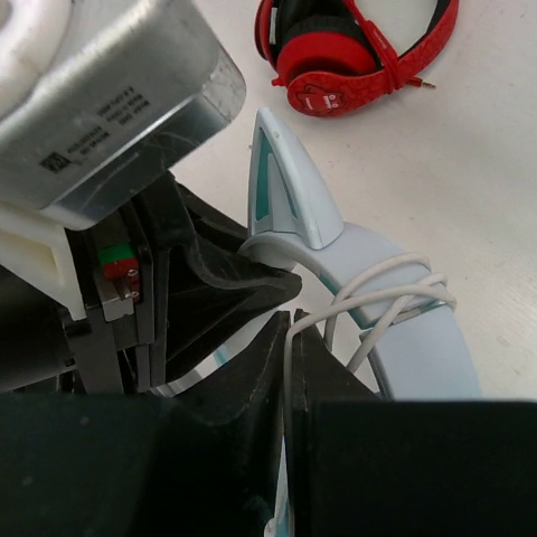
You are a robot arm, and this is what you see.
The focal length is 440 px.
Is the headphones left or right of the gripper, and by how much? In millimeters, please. right by 25
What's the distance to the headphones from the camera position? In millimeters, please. 352
